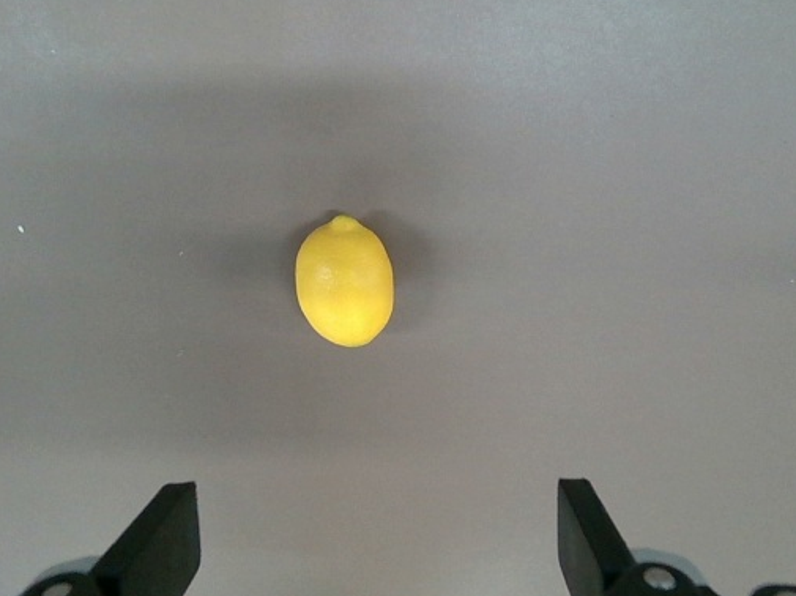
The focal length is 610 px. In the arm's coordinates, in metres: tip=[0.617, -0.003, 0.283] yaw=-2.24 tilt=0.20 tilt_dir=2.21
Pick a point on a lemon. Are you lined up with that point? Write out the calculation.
Lemon: at (342, 262)
Spot straight below the gripper: (419, 230)
Offset right in the image ≈ -0.048 m
Offset up in the image ≈ -0.009 m
Image right, in the arm's axes = (cos(yaw), sin(yaw)) = (cos(-2.24), sin(-2.24)) = (-0.620, -0.784)
Image up, in the arm's axes = (-sin(yaw), cos(yaw)) = (0.784, -0.620)
Move = offset right · image right + offset up · image up = -0.048 · (-0.620, -0.784) + (-0.009) · (0.784, -0.620) = (0.023, 0.043) m
New position = tip + move = (0.617, -0.003) + (0.023, 0.043) = (0.640, 0.040) m
Distance to move = √(0.023² + 0.043²) = 0.049 m
Lined up (within 0.02 m)? 0.049 ≥ 0.02, so no
